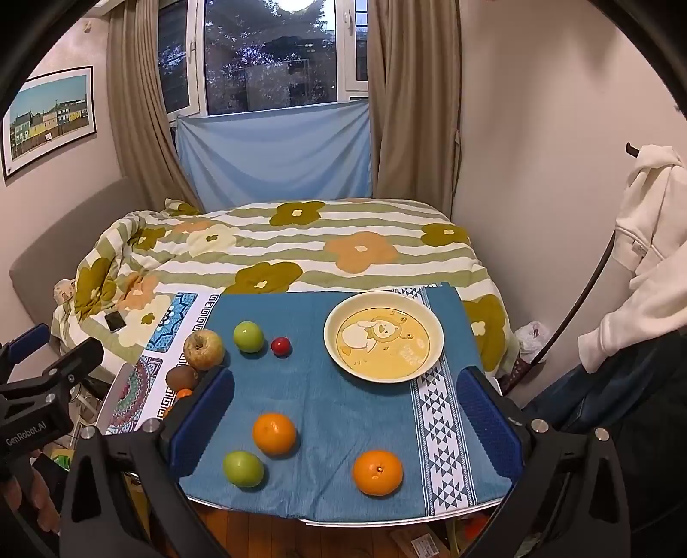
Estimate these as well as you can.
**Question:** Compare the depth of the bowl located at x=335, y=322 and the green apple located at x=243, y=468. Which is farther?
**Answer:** The bowl is the farther one.

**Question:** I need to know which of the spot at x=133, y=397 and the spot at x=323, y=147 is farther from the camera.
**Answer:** The spot at x=323, y=147.

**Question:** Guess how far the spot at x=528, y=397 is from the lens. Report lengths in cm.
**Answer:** 79.0 cm from the camera.

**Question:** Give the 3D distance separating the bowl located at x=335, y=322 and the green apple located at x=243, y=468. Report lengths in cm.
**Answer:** It comes to 28.5 cm.

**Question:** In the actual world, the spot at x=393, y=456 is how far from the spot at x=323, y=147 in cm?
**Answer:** They're about 163.2 cm apart.

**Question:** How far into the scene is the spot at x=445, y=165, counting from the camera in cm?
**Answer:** The depth is 135.1 cm.

